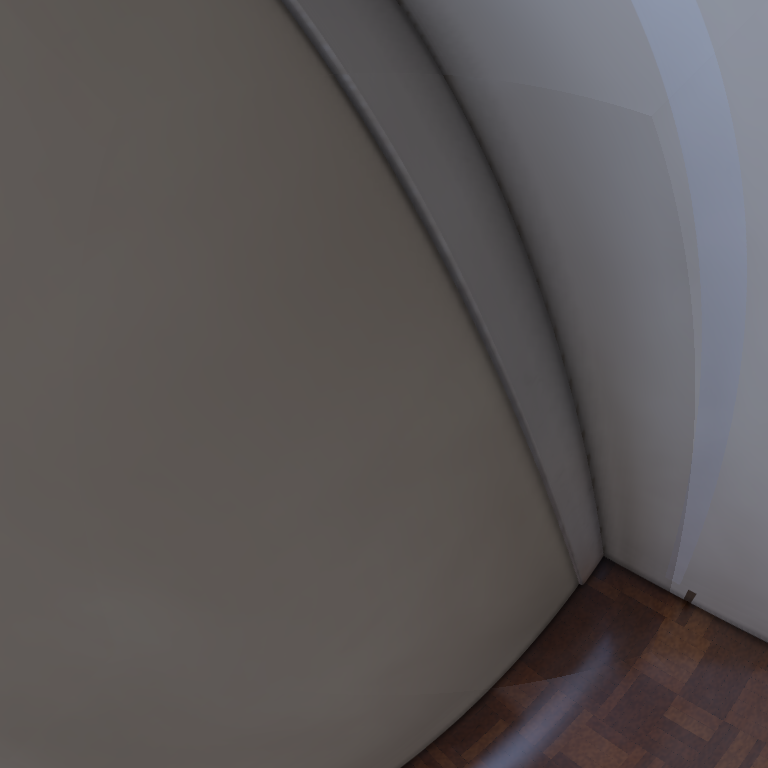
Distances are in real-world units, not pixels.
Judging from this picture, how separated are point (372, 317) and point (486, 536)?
0.299 m

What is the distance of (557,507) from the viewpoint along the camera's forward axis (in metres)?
0.495

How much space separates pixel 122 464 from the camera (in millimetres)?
198

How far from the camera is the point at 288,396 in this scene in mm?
250

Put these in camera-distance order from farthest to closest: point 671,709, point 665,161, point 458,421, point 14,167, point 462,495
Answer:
point 671,709 > point 462,495 > point 458,421 > point 665,161 > point 14,167

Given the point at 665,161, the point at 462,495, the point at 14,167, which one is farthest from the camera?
the point at 462,495

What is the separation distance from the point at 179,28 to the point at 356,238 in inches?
7.28

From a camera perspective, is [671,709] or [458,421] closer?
[458,421]

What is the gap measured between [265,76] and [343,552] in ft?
1.160

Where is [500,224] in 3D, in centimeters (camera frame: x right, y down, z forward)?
(9.7, -13.3, 30.2)

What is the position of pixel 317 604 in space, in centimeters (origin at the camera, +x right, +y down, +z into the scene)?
(-5.9, 19.5, 30.9)

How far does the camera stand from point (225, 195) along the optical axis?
195 millimetres

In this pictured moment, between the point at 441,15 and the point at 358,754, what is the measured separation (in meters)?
0.907

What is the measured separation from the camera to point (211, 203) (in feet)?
0.630

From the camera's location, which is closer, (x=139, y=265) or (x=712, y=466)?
(x=139, y=265)

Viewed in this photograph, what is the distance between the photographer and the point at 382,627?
1.209ft

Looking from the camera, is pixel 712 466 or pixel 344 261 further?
pixel 712 466

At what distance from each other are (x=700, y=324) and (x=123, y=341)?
1.263ft

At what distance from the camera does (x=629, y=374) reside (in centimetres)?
33.2

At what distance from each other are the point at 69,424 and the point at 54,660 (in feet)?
0.695

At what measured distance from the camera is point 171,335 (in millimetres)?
200

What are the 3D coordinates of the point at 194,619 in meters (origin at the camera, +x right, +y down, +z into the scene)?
(-0.147, 0.183, 0.245)

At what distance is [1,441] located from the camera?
150 mm
